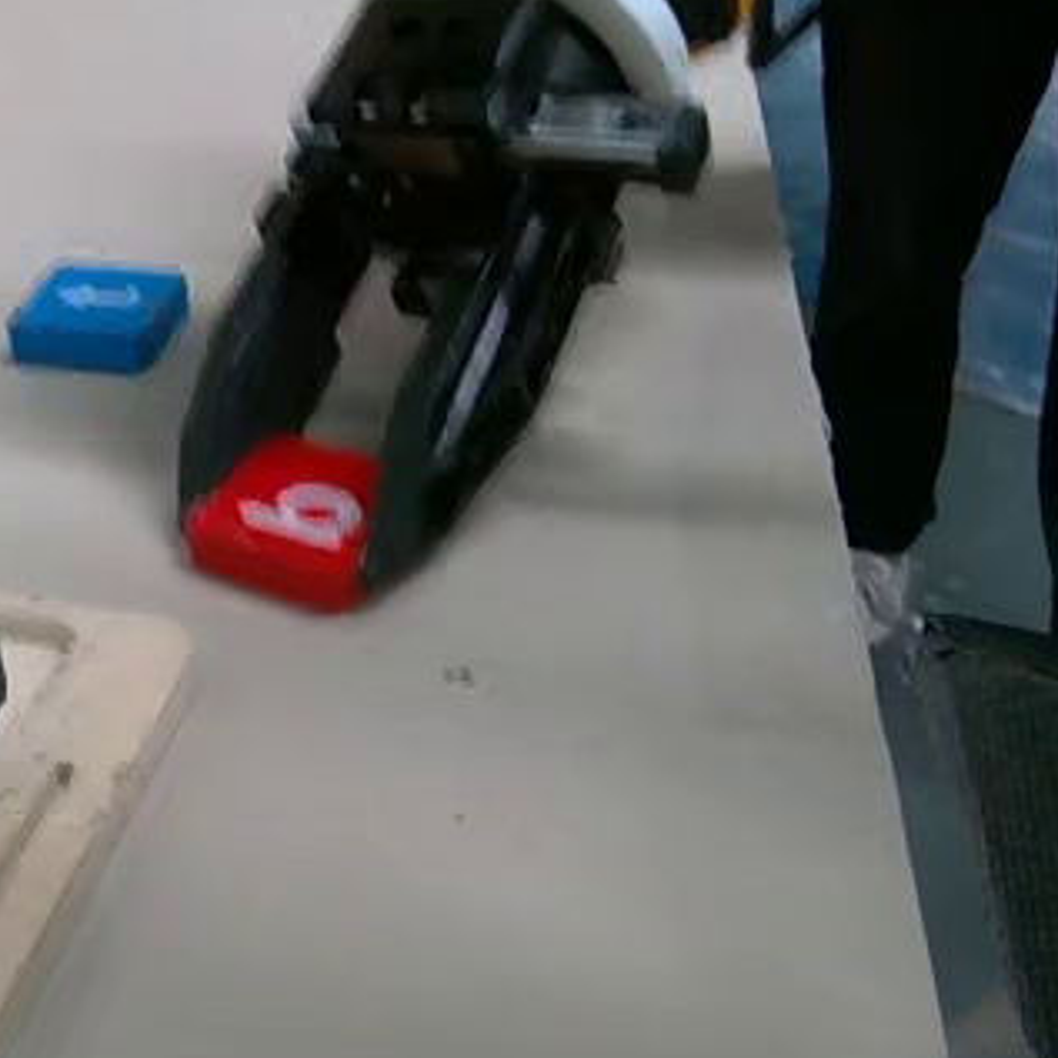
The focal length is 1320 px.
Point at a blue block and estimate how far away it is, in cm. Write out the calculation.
Pixel: (101, 315)
Opposite edges: (15, 314), (185, 324)
Size in the image = sqrt((185 - 15)^2 + (324 - 314)^2) = 170 px
True size ≈ 3.6 cm
Depth = focal length * true size / size in the image = 1320 * 3.6 / 170 = 28.0 cm
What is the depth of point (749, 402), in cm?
26.4
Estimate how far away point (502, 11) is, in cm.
23.1
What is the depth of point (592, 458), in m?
0.247
